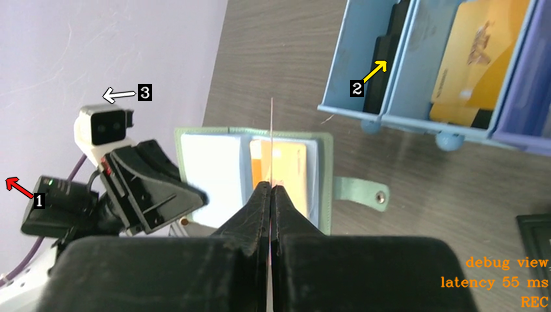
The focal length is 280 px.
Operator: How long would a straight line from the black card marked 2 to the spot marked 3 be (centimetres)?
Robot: 62
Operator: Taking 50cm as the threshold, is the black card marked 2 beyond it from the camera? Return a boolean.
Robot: false
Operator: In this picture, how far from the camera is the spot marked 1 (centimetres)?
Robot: 59
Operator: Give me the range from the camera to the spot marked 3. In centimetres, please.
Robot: 65
